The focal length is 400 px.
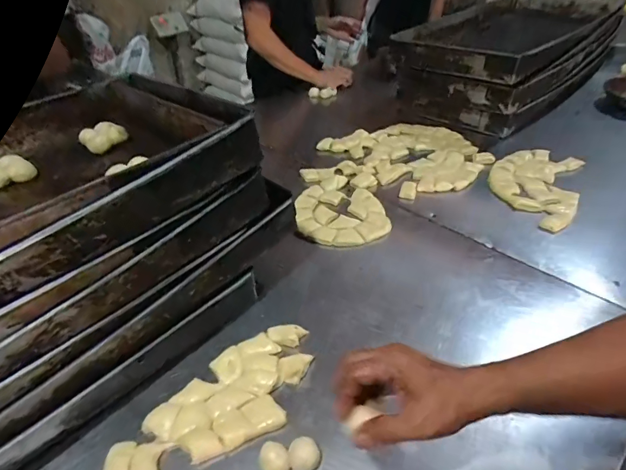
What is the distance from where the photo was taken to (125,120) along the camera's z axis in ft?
2.033

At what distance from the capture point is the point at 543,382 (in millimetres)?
329

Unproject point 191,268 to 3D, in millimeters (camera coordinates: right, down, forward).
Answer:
(-153, 42, 508)

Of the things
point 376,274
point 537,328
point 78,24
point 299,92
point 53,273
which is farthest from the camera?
point 78,24

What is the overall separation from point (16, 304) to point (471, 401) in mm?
412

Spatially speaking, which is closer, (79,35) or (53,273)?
(53,273)

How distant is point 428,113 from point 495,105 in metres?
0.183

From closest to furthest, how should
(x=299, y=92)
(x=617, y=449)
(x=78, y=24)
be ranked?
(x=617, y=449)
(x=299, y=92)
(x=78, y=24)

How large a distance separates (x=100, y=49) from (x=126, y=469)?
7.311ft

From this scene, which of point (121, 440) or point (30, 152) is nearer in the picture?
point (121, 440)

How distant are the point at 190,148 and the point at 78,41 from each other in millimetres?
1968

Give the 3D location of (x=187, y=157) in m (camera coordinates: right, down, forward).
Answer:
(-0.132, -0.082, 0.424)

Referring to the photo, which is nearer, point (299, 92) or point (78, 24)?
point (299, 92)

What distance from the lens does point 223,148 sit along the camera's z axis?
456mm

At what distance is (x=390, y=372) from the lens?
0.336 meters

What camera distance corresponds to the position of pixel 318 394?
515mm

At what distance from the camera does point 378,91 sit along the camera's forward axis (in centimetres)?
120.5

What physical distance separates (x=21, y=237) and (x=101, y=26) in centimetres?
218.5

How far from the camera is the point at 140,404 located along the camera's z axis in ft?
1.724

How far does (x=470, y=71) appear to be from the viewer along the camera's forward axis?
96.1 cm

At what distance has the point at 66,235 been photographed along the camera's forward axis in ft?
1.253

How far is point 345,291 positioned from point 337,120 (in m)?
0.852

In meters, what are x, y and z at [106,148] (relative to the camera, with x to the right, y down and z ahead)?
(-0.306, -0.127, 0.597)
